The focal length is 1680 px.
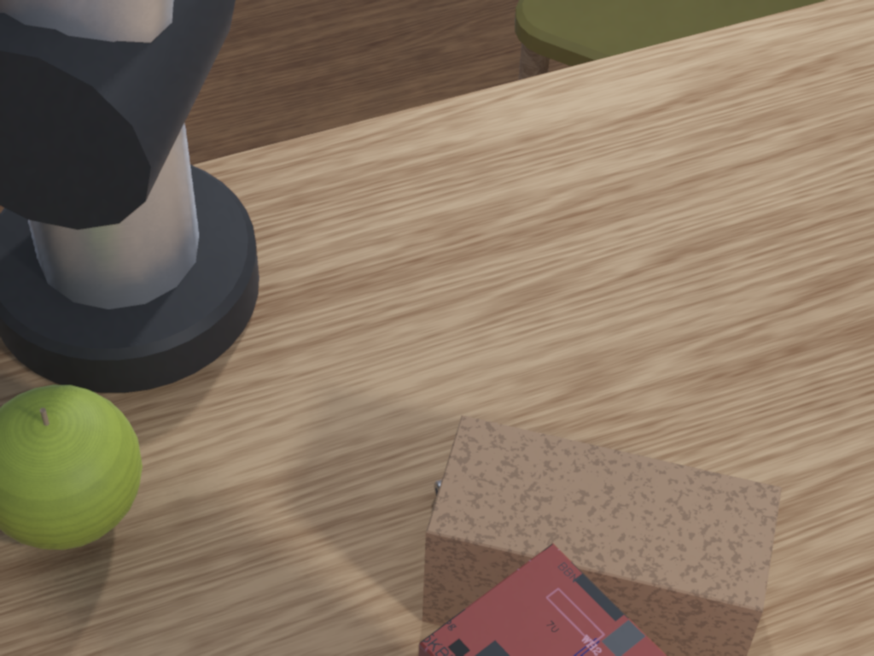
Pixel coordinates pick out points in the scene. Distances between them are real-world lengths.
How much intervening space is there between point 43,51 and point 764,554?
14.08 inches

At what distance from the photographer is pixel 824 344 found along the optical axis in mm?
863

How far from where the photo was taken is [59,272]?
811mm

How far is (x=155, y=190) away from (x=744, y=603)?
1.058 feet

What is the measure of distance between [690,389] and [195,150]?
1336mm

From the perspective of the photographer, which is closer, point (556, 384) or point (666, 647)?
point (666, 647)

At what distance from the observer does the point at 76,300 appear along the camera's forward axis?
2.693 feet

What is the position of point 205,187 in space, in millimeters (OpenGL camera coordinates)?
(-121, 73, -872)

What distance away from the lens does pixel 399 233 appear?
903 mm

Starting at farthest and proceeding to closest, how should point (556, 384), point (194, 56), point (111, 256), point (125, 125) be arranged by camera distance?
1. point (556, 384)
2. point (111, 256)
3. point (194, 56)
4. point (125, 125)

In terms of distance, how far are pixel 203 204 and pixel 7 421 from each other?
0.18 metres

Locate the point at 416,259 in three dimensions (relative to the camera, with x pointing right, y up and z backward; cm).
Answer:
(-1.1, 3.7, -89.2)

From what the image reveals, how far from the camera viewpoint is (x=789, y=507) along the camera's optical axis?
0.80 m

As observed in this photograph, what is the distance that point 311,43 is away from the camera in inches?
86.99

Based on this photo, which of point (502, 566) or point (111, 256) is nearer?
point (502, 566)

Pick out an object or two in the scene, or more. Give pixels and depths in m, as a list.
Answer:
- box (611, 527): 0.700 m

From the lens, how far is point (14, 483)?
729 mm

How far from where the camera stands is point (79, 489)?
73.1cm
